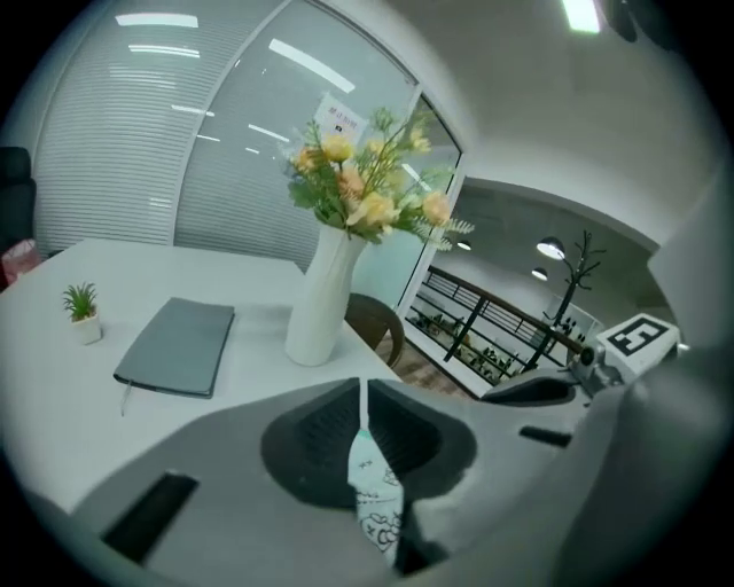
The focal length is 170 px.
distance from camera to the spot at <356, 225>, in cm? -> I'd say 19.8 centimeters.
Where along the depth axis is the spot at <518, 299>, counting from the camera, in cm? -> I'd say 270.2 centimeters.
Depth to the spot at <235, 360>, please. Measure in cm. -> I'd estimate 22.9 centimeters.
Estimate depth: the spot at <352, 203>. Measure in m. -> Somewhere near 0.185 meters.
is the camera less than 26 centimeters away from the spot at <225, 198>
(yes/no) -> no
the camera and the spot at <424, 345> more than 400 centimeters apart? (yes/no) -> no
